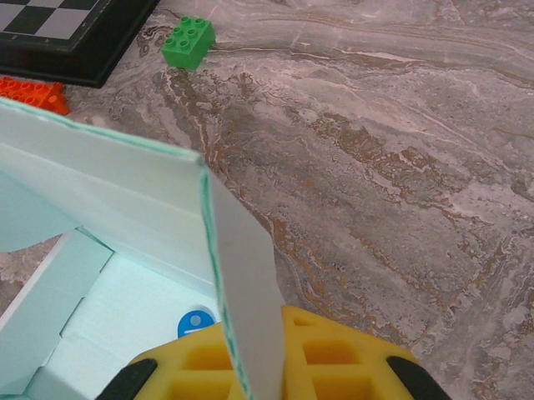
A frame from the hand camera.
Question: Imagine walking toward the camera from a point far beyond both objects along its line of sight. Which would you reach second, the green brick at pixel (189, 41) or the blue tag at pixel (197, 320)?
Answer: the blue tag

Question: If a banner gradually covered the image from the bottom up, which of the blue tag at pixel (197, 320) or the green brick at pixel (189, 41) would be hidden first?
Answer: the blue tag

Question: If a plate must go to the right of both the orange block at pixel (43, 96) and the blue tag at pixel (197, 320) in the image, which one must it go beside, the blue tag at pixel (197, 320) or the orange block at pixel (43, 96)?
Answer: the blue tag

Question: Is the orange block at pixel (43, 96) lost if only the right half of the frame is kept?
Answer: yes

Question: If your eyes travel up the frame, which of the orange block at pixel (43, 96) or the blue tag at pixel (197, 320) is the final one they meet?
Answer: the orange block

